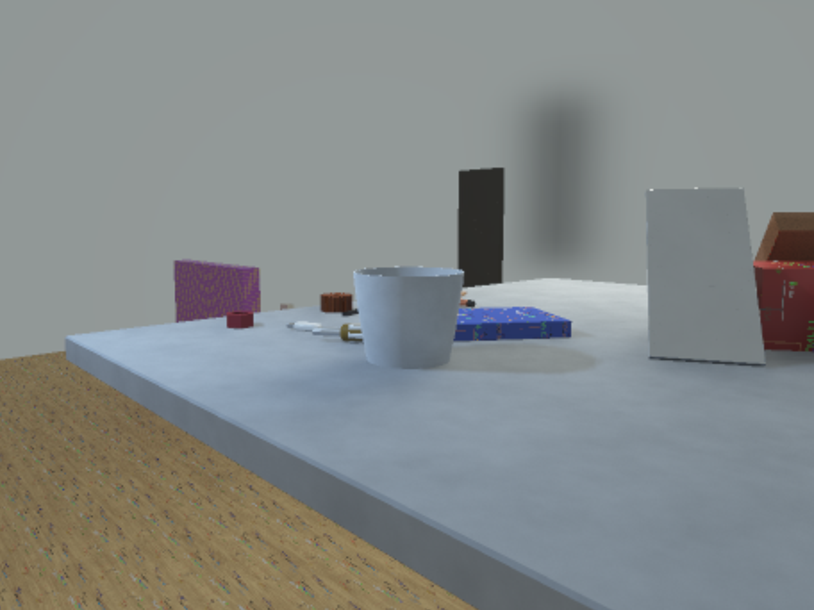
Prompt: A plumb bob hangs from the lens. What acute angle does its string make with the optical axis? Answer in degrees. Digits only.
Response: 82

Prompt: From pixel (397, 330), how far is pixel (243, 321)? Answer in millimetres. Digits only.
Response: 276

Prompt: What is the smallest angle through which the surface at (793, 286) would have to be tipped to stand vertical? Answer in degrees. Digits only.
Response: 0

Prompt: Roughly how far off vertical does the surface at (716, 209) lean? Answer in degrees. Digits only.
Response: 40

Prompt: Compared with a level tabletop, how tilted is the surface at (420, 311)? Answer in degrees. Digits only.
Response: 82

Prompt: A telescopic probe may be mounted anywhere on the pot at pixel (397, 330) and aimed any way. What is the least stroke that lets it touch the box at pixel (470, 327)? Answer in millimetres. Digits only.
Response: 47

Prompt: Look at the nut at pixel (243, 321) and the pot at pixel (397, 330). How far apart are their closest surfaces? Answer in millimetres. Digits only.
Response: 207

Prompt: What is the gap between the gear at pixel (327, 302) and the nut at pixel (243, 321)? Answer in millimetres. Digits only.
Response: 129

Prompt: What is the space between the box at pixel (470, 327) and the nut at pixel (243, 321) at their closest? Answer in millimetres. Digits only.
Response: 210

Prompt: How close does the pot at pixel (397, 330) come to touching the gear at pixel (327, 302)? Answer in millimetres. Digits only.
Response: 248

